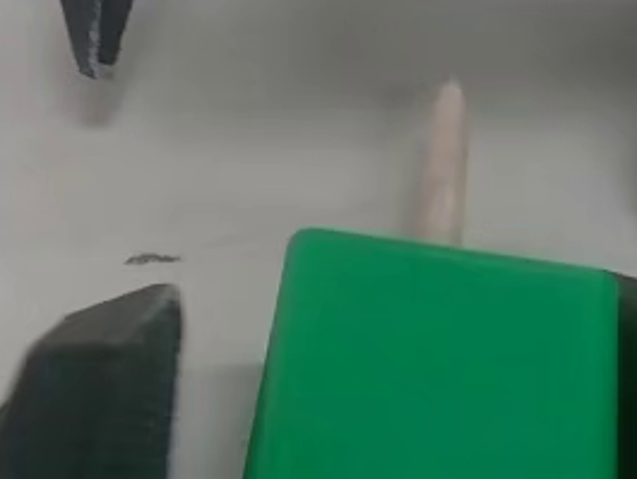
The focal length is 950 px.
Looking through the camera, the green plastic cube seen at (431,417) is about 76 mm away.
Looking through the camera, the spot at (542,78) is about 129 mm away.
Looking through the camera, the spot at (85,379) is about 75 mm away.
